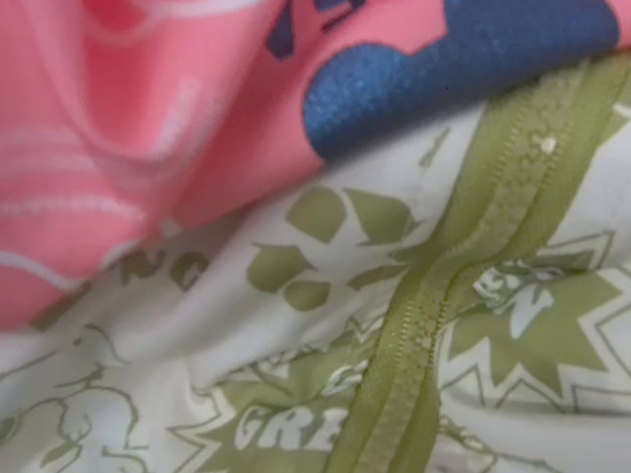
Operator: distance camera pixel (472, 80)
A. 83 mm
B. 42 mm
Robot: A.
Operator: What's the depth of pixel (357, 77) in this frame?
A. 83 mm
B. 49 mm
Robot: A.
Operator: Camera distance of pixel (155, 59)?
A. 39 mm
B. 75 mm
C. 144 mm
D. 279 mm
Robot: B.
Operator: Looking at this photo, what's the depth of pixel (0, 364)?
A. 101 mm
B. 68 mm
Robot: A.
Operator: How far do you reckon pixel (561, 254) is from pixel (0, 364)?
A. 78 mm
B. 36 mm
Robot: A.
